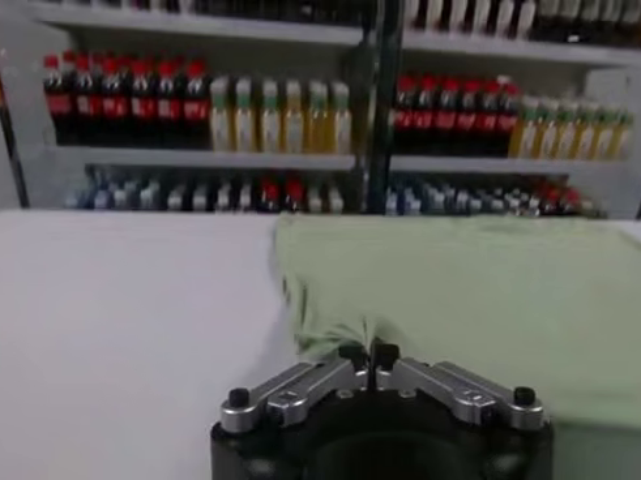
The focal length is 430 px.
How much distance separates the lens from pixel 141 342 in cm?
37.8

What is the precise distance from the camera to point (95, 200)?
1.338 m

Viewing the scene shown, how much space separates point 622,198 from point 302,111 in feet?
3.957

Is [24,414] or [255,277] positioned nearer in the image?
[24,414]

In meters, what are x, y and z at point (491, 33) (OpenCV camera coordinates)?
(0.531, -0.640, 1.312)

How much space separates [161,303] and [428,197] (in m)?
1.192

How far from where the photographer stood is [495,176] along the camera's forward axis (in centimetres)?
167.8

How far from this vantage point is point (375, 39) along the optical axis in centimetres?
115.0

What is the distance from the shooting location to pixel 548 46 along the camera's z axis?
4.236 feet

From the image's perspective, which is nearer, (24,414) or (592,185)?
(24,414)

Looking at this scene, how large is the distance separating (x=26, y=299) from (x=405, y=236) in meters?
0.425

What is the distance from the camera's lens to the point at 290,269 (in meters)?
0.464

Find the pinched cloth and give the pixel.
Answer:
(343,333)

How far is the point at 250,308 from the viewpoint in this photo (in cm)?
43.0

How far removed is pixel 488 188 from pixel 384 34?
0.761m

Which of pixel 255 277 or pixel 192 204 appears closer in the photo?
pixel 255 277

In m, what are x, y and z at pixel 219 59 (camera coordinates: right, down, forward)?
(-0.340, -0.615, 1.490)

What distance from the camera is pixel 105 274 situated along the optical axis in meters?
0.470
